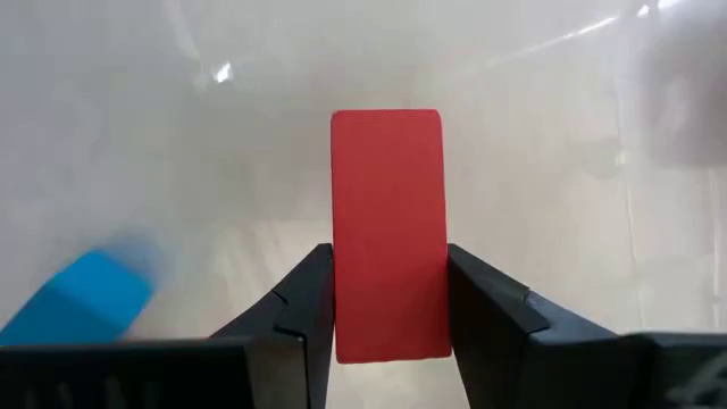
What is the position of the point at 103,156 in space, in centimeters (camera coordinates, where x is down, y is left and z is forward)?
(-1.8, 9.9, 14.0)

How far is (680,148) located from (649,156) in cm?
1.9

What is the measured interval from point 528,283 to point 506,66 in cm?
10.6

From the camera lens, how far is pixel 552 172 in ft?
0.575

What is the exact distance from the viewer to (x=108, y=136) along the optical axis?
139 millimetres

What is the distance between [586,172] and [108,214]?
0.214 m

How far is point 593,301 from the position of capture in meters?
0.196

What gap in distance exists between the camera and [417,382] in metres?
0.187

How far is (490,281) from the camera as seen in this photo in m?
0.080

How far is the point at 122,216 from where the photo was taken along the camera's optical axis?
0.479 ft

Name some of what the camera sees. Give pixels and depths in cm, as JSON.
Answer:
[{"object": "red bar block", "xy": [386, 216], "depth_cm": 9.2}]

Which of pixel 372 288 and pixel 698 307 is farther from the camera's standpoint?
pixel 698 307

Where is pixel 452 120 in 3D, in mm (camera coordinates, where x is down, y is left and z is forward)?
(-36, -40, 161)

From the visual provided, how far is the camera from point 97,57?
133mm

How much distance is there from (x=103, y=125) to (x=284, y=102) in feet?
0.223

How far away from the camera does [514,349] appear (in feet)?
0.211

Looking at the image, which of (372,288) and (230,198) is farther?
(230,198)

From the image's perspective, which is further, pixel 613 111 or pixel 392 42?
pixel 613 111
